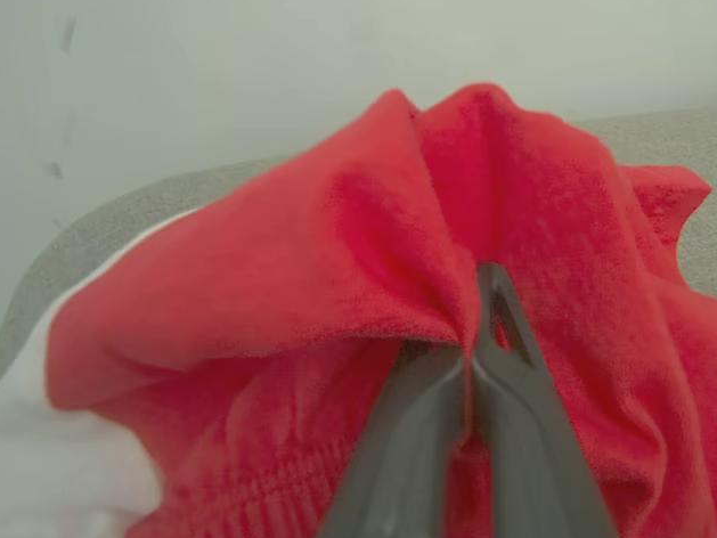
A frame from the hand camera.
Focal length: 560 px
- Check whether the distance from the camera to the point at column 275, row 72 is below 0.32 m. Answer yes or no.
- no
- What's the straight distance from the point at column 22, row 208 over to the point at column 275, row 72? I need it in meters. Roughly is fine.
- About 0.20 m.
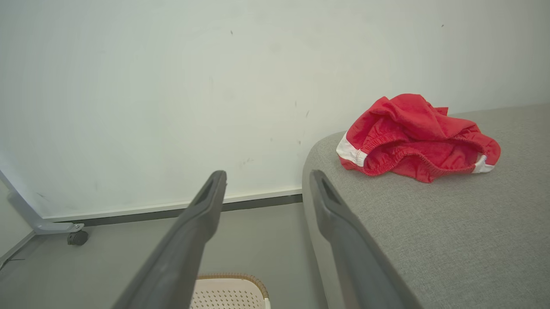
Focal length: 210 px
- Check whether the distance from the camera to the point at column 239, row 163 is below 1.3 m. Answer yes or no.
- yes
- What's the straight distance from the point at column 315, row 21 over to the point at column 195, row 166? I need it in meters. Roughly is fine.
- About 0.57 m.
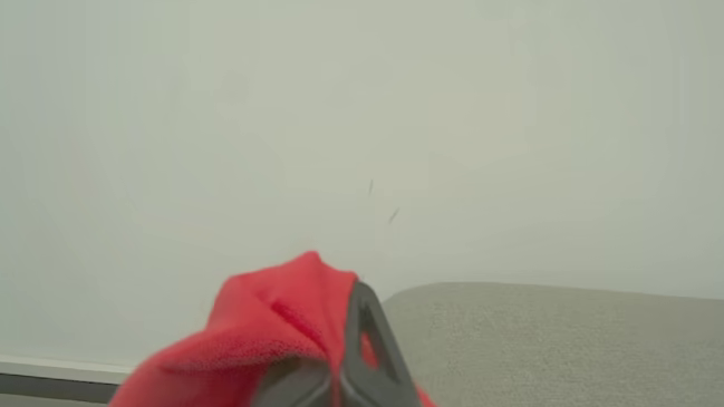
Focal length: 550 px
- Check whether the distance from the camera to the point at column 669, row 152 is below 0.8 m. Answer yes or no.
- yes
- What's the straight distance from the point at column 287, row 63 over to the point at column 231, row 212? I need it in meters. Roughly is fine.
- About 0.19 m.
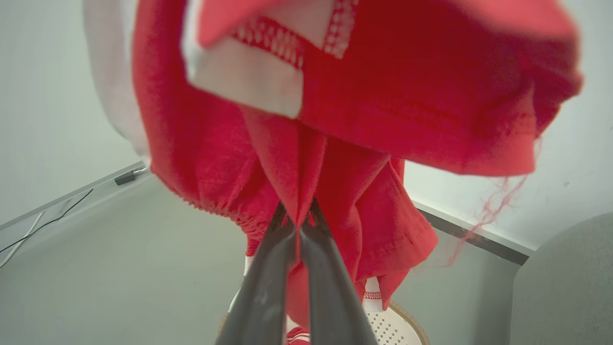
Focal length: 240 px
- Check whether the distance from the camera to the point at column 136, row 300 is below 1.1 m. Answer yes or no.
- yes
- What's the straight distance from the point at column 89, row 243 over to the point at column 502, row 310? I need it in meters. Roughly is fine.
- About 1.08 m.
